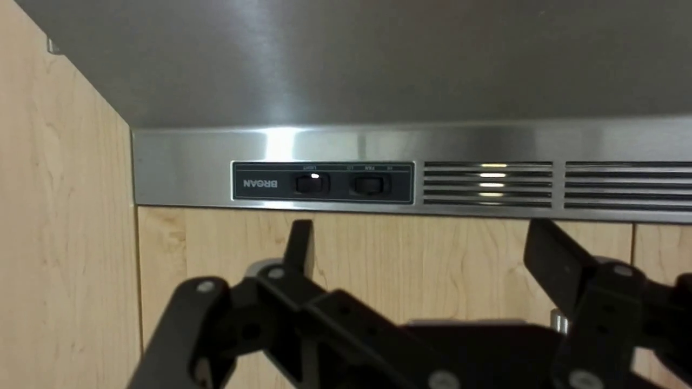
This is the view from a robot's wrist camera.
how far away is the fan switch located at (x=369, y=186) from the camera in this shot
28.8cm
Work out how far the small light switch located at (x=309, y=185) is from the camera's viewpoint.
30.3cm
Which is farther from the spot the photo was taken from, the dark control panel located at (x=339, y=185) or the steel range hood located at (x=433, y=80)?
the dark control panel
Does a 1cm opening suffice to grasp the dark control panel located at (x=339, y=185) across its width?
no
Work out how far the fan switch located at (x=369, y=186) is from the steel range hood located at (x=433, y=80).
9.3cm
